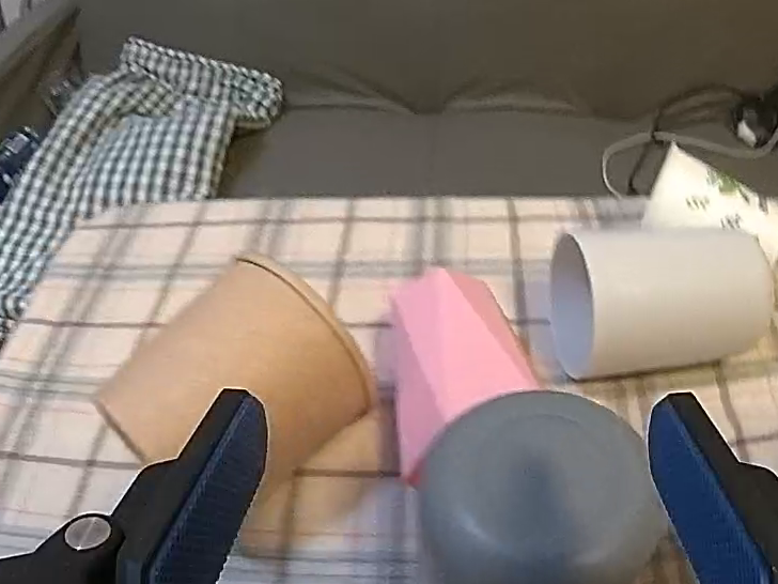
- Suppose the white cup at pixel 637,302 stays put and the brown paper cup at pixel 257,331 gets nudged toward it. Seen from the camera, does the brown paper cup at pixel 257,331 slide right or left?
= right
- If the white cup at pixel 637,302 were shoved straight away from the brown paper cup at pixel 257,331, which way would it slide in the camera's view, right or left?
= right
